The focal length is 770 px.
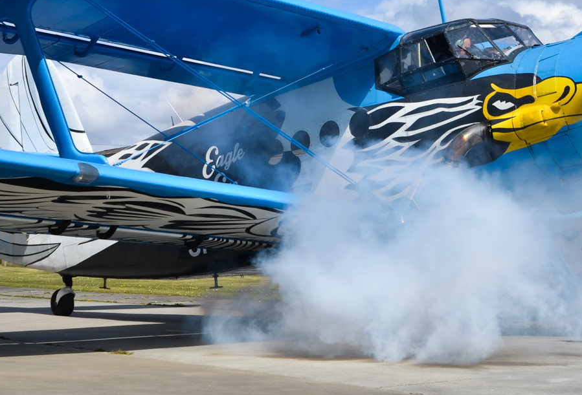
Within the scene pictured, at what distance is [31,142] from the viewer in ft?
44.7

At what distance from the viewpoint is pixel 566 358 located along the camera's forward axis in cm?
779

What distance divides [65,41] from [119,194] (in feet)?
11.6

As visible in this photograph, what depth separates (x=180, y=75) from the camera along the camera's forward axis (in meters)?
11.8

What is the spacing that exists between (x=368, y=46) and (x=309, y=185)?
189 centimetres

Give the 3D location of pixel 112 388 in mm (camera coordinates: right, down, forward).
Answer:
(-1402, 1503, 6031)

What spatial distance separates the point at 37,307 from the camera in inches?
626

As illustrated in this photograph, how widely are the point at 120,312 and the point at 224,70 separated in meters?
5.75

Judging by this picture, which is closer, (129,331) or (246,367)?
(246,367)

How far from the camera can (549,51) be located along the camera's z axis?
26.3 ft

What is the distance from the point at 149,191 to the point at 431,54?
352 centimetres

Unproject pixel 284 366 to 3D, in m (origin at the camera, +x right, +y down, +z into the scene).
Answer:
(-0.06, 1.65, 7.47)

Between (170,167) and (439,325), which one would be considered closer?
(439,325)

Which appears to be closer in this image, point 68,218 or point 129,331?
point 68,218

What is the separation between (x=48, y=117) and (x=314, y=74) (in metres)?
3.63

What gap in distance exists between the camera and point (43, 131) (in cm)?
1362

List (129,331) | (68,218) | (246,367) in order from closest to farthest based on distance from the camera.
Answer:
1. (246,367)
2. (68,218)
3. (129,331)

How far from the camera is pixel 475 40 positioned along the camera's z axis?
335 inches

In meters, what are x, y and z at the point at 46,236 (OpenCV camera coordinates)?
(-4.32, 0.70, 13.61)

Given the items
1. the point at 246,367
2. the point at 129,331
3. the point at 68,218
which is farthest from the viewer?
the point at 129,331

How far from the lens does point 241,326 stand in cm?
1120

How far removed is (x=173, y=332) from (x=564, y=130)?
6.12 meters

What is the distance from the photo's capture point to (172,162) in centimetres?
1134
